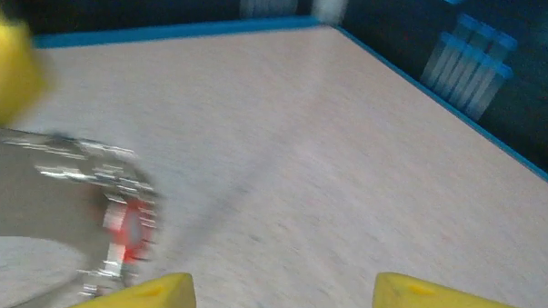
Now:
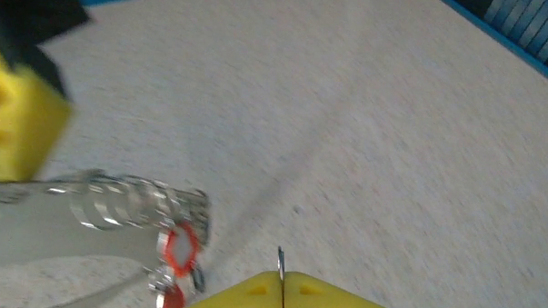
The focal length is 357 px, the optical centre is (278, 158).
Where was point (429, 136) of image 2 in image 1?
[379, 176]
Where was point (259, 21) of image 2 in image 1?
[224, 71]
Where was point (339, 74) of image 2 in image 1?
[297, 120]
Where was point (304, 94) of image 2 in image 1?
[265, 135]
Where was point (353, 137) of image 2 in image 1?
[310, 174]
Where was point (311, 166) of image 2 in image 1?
[269, 198]
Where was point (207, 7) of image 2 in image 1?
[176, 57]
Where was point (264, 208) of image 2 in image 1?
[222, 235]
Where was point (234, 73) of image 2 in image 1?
[198, 113]
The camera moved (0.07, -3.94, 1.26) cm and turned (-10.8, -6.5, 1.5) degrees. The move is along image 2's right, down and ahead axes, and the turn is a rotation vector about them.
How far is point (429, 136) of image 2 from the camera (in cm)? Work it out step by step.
Same point in image 1: (379, 176)
Lens distortion: small
With the camera's turn undone = (379, 176) rotated by (10.8, 6.5, -1.5) degrees = (425, 104)
Disparity in y = 104 − 136 = -32 px
Pixels from centre = 104 − 158 = -54 px
Depth = (focal length × move down − pixels from centre × move ahead) ÷ disparity = (357 × (-3.94) − (-54) × 1.26) ÷ (-32) = (-1406.58 − (-68.04)) ÷ (-32) = -1338.54 ÷ (-32) = 41.8 cm
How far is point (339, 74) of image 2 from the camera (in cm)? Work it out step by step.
Same point in image 1: (297, 120)
Lens distortion: small
With the camera's turn undone = (297, 120) rotated by (10.8, 6.5, -1.5) degrees = (338, 48)
Disparity in y = 48 − 74 = -26 px
Pixels from centre = 48 − 158 = -110 px
Depth = (focal length × move down − pixels from centre × move ahead) ÷ disparity = (357 × (-3.94) − (-110) × 1.26) ÷ (-26) = (-1406.58 − (-138.6)) ÷ (-26) = -1267.98 ÷ (-26) = 48.8 cm
